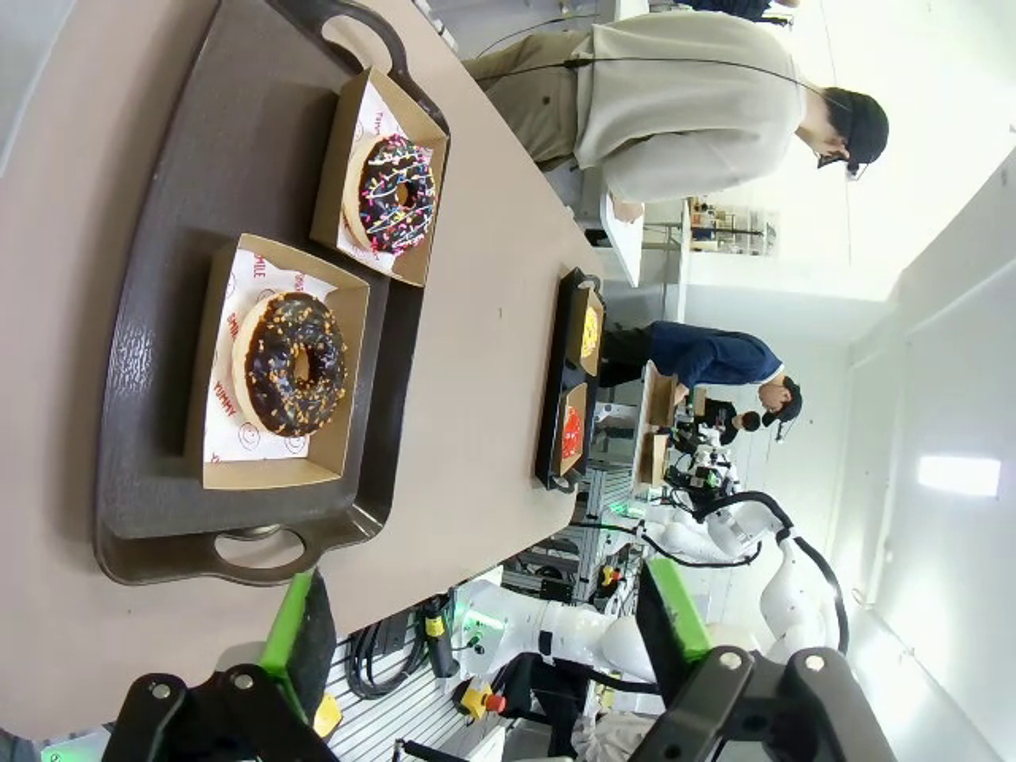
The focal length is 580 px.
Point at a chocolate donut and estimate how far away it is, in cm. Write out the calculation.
Position in the image: (288, 350)
Edges: (289, 292), (289, 435)
Span in pixels = 435 − 292 = 143 px
Real span ≈ 9.0 cm
Depth = focal length × real span ÷ span in pixels = 580 × 9.0 ÷ 143 = 36.5 cm
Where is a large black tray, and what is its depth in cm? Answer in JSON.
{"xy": [238, 170], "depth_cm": 32.2}
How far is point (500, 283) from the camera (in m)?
0.762
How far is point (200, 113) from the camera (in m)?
0.284
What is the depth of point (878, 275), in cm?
373.4
